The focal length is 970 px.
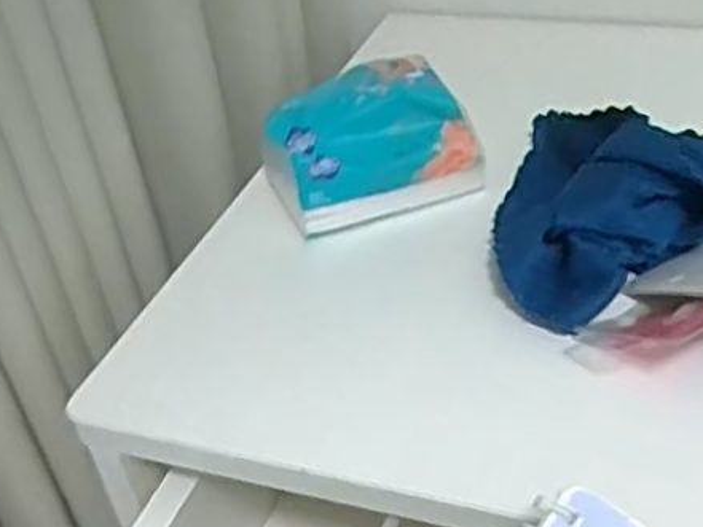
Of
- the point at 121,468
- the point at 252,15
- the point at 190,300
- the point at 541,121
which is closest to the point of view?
the point at 121,468

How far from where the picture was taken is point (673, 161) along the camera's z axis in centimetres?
49.3

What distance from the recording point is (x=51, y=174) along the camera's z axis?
0.558 m

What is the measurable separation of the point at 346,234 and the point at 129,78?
6.68 inches

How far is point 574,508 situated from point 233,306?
26.7cm

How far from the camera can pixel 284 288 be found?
0.566 metres

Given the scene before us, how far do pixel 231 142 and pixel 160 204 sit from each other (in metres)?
0.110

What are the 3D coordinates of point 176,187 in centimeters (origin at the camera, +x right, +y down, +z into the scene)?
(-11.8, -5.2, 66.4)

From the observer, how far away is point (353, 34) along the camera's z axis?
0.844m

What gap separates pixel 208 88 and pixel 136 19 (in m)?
0.083

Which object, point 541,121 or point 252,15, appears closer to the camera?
point 541,121

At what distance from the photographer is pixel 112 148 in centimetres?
60.6

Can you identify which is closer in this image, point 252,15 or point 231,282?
point 231,282

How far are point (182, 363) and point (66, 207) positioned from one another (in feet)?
0.396

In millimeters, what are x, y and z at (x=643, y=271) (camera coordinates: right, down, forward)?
(156, 4, 517)

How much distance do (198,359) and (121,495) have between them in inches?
3.20

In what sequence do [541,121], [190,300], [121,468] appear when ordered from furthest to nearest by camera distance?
[541,121]
[190,300]
[121,468]

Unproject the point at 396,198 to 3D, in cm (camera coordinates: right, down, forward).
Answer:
(2.7, -3.9, 58.3)

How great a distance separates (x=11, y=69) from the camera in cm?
52.0

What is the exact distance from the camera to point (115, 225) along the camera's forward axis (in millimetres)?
611

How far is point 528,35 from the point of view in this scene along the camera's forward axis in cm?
89.5

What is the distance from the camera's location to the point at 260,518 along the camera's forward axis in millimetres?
587
